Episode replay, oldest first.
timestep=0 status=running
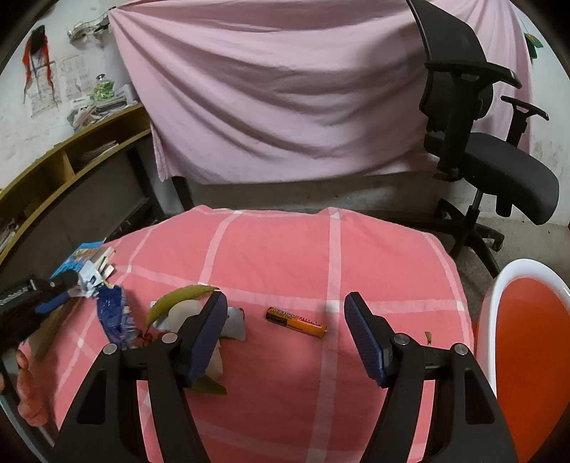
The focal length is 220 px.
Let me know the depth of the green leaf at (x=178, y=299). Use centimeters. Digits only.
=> 13.1
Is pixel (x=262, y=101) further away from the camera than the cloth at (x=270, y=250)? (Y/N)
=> Y
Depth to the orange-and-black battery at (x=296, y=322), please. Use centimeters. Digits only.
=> 13.2
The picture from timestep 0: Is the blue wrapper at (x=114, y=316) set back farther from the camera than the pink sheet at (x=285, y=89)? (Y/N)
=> N
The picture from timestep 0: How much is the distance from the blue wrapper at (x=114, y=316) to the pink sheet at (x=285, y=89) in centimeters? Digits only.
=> 80.2
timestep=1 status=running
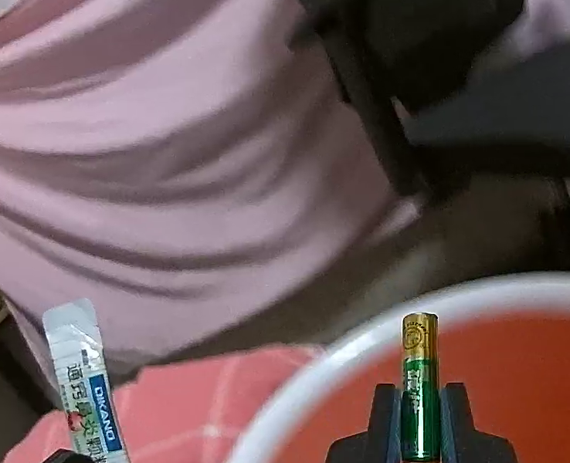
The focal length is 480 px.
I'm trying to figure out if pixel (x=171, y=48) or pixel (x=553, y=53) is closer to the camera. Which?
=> pixel (x=553, y=53)
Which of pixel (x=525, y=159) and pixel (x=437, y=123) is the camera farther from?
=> pixel (x=437, y=123)
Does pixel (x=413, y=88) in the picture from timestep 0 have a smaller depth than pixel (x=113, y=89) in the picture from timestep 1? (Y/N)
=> Y
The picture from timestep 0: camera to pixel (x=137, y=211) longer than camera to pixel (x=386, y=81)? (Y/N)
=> Y
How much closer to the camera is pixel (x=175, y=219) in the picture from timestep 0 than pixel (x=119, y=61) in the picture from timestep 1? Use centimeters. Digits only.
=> 72.7
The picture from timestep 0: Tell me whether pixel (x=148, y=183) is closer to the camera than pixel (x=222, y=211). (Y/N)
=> N
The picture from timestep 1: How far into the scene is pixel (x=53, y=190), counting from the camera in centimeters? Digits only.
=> 105.3
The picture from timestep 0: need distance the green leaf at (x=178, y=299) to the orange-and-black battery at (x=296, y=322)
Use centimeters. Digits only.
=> 8.0
